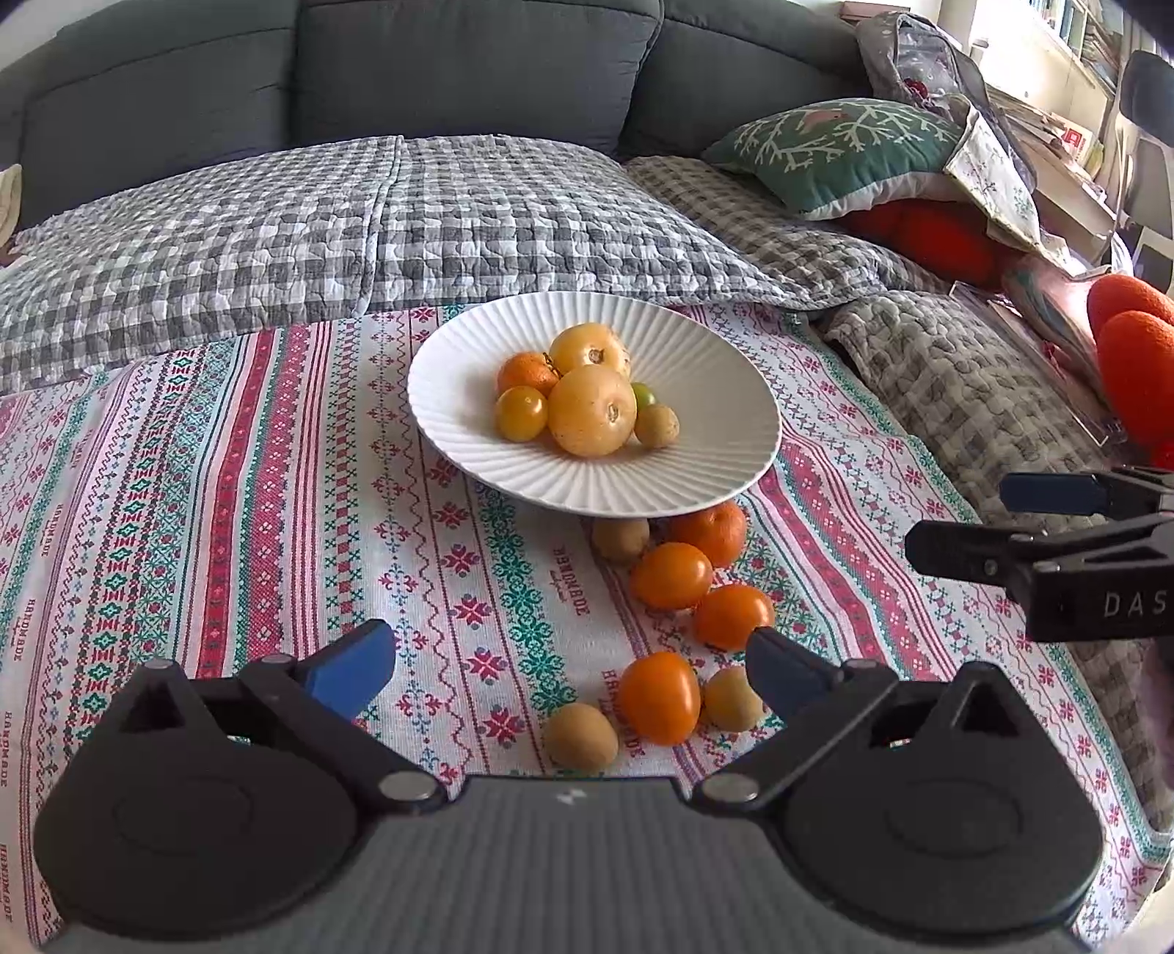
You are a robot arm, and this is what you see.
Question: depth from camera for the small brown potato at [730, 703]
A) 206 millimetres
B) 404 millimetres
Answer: A) 206 millimetres

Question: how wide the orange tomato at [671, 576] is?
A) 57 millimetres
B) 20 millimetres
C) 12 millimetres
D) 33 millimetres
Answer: D) 33 millimetres

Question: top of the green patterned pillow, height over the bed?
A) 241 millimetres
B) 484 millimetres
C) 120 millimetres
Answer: A) 241 millimetres

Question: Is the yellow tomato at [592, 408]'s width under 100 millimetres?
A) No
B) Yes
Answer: B) Yes

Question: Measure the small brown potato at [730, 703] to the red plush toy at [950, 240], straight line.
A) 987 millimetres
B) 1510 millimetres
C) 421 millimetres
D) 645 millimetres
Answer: D) 645 millimetres

